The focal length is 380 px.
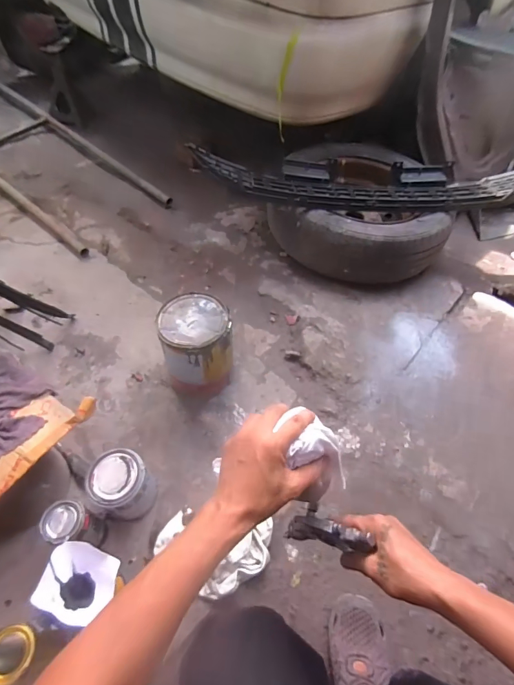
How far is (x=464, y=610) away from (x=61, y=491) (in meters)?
0.718

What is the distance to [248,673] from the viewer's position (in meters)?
0.464

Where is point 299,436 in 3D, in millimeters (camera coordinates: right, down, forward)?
(50, 108, 437)

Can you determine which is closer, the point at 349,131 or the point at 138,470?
the point at 138,470

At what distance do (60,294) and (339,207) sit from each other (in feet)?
2.822

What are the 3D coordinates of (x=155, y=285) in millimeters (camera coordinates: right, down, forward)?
(-305, -172, 1137)

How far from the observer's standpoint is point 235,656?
0.471m

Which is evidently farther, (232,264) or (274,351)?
(232,264)

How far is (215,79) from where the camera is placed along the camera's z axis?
1.226 meters

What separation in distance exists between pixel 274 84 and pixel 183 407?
3.129 feet

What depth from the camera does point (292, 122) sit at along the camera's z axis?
3.940 ft

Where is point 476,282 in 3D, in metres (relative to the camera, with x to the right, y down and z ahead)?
(0.745, -0.205, 1.283)

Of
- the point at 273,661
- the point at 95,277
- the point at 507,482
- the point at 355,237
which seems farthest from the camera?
the point at 95,277

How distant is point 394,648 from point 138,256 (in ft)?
3.770

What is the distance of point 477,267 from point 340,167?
601 millimetres

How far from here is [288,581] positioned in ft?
2.360

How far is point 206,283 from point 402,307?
59.4 centimetres

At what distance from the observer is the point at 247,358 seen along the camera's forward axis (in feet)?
3.258

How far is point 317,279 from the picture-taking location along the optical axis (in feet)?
3.880

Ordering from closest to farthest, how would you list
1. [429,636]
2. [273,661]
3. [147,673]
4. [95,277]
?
1. [147,673]
2. [273,661]
3. [429,636]
4. [95,277]

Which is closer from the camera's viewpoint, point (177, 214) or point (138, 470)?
point (138, 470)

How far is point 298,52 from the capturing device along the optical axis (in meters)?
1.026

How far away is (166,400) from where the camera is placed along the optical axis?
3.071 ft
